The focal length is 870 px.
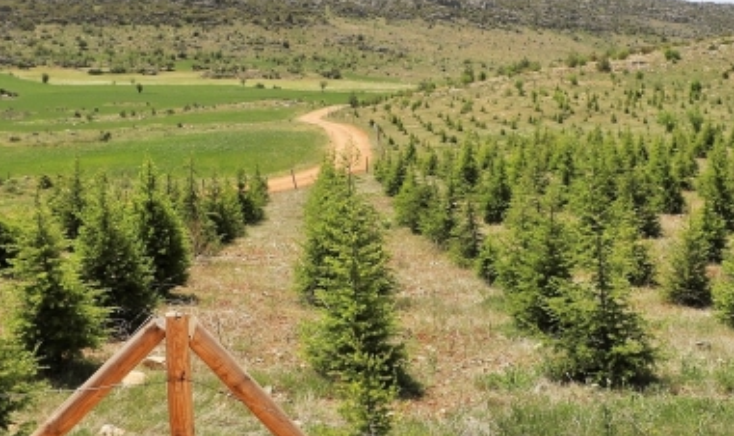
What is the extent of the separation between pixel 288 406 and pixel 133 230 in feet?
22.7

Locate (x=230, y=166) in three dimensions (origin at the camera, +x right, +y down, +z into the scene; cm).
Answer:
(-622, -231, 3898)

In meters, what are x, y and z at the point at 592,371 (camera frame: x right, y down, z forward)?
(3.16, 2.19, 13.33)

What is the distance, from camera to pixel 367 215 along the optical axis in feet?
40.9

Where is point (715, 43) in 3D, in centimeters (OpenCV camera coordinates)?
(1956, -1004, 5321)

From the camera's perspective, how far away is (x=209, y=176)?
113 feet

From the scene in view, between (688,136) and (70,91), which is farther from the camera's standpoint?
(70,91)

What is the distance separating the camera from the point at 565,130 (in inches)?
1529

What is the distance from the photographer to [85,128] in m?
52.2

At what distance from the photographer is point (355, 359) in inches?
455

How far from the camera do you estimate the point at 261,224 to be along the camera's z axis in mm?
26865

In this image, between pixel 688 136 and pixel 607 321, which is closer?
pixel 607 321

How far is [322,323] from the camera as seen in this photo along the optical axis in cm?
1232

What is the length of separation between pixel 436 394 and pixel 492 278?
7768 millimetres

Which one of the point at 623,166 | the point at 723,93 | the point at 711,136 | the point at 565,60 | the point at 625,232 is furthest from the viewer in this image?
the point at 565,60

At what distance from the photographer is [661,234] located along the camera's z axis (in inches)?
948

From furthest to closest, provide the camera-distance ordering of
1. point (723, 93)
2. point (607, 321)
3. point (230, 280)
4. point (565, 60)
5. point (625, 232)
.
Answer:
1. point (565, 60)
2. point (723, 93)
3. point (230, 280)
4. point (625, 232)
5. point (607, 321)

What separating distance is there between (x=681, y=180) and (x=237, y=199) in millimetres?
13317

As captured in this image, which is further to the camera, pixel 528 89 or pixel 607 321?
pixel 528 89

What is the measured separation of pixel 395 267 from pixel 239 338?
7084 mm

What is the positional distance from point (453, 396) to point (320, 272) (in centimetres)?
492

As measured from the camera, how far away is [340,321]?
39.6ft

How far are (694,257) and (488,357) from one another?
5.81m
